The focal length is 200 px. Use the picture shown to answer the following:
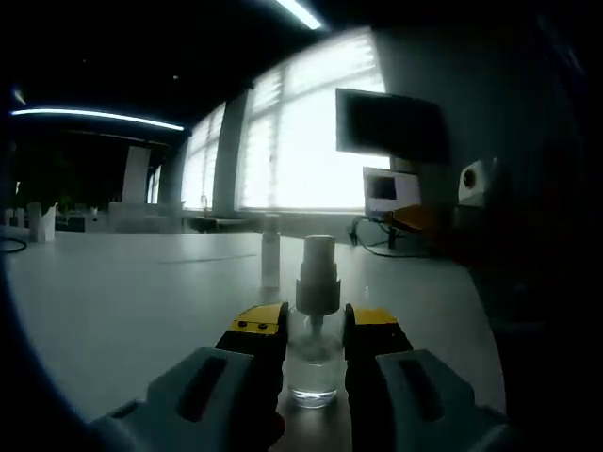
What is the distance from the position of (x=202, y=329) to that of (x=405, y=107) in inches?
45.82

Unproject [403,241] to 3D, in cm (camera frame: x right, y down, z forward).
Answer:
(53.7, 13.5, 102.6)

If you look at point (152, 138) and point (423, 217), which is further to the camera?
point (152, 138)

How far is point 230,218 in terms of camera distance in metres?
2.333

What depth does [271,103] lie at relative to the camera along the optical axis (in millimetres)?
2029

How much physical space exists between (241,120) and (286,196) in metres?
1.440

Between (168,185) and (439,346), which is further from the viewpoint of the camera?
(168,185)

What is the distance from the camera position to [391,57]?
112.3 cm

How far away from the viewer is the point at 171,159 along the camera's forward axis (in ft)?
13.628

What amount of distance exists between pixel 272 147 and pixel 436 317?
6.660 feet

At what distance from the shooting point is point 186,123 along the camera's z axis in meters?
3.477

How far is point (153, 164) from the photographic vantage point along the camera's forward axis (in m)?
4.238

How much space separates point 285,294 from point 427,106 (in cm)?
114.9

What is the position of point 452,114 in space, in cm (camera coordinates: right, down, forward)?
(89.4, -63.5, 86.9)

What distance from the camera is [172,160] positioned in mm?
4114

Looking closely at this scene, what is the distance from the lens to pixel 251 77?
236.4 centimetres

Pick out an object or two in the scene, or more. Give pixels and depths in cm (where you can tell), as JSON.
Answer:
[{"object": "clear pump bottle", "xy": [315, 363]}, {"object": "white table", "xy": [122, 292]}, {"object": "translucent cover", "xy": [271, 250], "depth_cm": 30.7}, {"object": "dark monitor", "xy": [391, 122], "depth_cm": 86.4}]
